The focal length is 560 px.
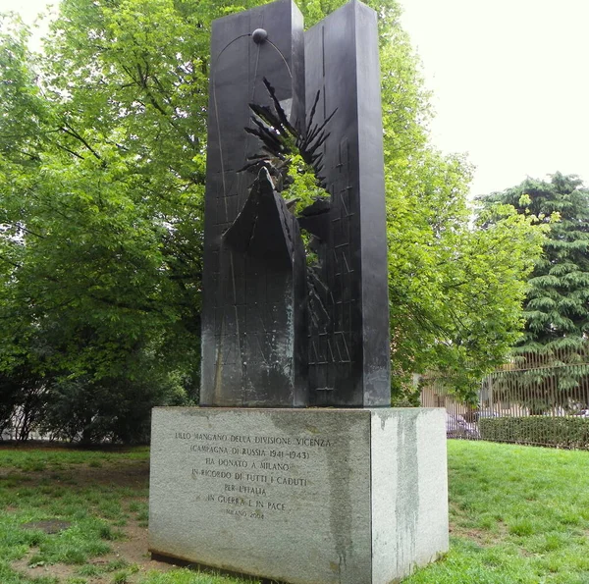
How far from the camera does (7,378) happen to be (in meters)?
15.4

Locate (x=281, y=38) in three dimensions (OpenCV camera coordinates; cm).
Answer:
(-14, -267, 591)

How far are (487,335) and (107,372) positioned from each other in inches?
267

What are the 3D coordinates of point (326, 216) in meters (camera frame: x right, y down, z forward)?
(0.31, -0.74, 5.46)

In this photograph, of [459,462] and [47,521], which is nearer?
[47,521]

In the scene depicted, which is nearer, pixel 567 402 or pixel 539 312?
pixel 567 402

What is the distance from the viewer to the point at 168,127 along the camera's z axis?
1021 centimetres

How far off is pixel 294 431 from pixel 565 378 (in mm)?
13081

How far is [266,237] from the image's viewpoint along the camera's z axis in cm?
528

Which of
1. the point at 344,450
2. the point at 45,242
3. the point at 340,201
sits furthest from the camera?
the point at 45,242

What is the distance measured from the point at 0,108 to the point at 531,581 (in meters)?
9.79

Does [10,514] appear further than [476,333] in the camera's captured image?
No

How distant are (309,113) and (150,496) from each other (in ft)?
13.7

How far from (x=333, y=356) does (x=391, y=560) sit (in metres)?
1.74

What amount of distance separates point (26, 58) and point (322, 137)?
22.8ft

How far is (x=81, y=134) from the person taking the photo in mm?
10250

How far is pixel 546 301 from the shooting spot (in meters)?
24.3

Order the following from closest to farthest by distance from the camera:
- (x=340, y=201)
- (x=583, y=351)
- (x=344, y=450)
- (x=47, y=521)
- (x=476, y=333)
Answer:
(x=344, y=450) < (x=340, y=201) < (x=47, y=521) < (x=476, y=333) < (x=583, y=351)

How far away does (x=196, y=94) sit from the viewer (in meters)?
10.3

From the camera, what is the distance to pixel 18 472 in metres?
10.6

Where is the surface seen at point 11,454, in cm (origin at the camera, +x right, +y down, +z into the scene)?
(-664, 382, 1312)

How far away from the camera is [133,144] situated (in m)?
10.8

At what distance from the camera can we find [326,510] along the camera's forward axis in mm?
4273
